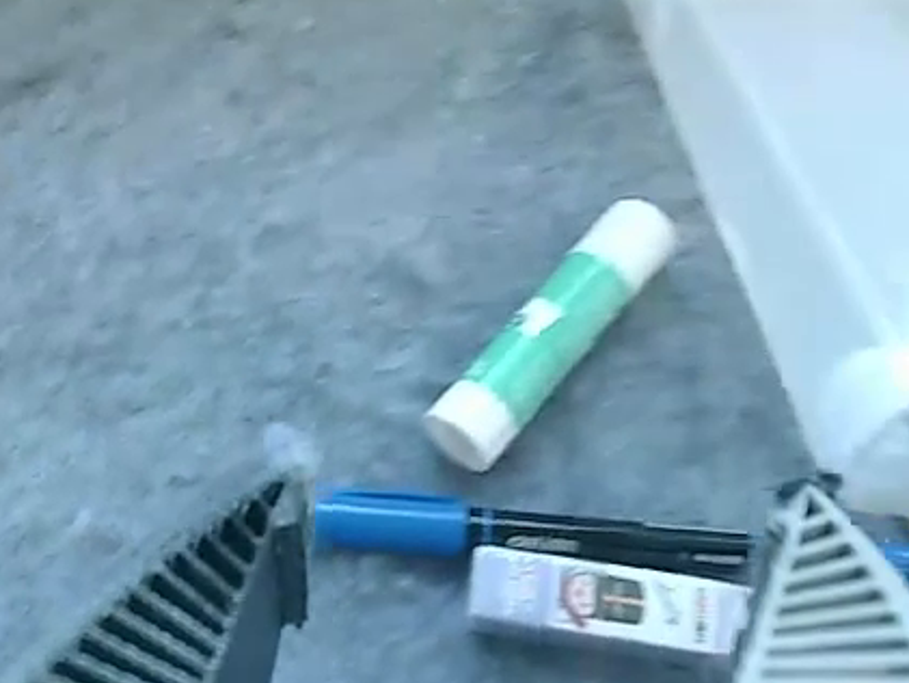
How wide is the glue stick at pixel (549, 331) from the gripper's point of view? about 0.8 in
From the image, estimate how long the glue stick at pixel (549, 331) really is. about 3.4 in
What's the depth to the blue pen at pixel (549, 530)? about 8.8 in
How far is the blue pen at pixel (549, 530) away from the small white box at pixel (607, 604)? about 0.9 in
